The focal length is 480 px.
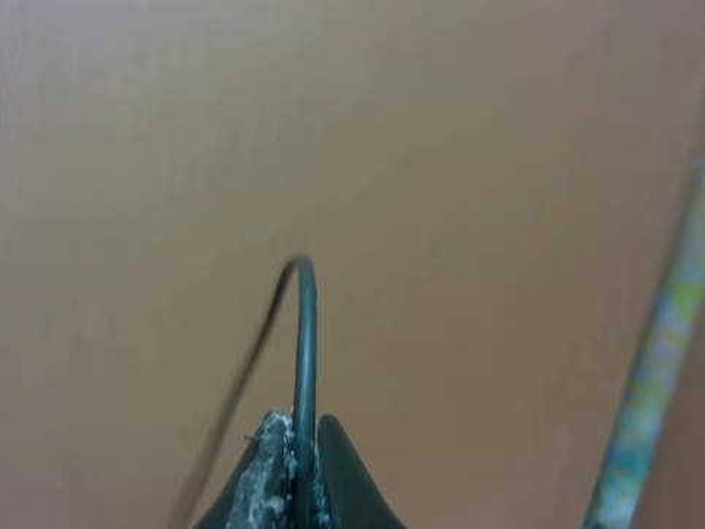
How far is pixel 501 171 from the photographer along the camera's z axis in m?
0.461

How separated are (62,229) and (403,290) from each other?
0.965ft

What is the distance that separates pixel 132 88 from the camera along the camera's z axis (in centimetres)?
32.8

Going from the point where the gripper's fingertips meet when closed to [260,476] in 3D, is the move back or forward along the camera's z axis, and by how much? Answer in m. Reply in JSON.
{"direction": "back", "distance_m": 0.028}

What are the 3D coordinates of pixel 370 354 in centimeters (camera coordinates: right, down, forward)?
(1.7, 8.7, 46.5)

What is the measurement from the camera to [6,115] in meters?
0.304

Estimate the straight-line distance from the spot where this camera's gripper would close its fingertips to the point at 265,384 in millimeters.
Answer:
354

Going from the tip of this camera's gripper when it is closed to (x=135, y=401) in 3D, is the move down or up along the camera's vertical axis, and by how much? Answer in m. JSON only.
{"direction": "down", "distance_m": 0.083}

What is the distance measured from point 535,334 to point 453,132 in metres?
0.243

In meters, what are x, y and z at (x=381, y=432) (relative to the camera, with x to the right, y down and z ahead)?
(0.029, 0.174, 0.497)

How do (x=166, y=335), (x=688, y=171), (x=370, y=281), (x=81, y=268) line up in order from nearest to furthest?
1. (x=81, y=268)
2. (x=166, y=335)
3. (x=370, y=281)
4. (x=688, y=171)

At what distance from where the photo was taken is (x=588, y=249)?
52.7 centimetres

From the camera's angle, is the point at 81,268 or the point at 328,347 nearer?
the point at 81,268

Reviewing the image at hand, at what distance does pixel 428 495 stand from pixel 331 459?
535 millimetres

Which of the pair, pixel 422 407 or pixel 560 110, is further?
pixel 422 407

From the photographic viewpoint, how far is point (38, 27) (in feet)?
0.977

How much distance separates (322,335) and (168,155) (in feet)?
0.678

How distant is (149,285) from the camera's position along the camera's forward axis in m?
0.370

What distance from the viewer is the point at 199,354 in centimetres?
40.2

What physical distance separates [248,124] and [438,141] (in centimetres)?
16.9

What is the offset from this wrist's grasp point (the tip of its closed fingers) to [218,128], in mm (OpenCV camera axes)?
(-95, -139, 263)

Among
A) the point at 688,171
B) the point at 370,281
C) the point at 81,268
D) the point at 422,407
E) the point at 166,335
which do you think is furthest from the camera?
the point at 688,171

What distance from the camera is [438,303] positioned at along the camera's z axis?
0.478m

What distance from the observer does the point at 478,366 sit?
518 mm

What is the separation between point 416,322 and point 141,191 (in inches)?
10.95

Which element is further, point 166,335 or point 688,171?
point 688,171

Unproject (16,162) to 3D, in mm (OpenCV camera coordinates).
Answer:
(-236, -72, 314)
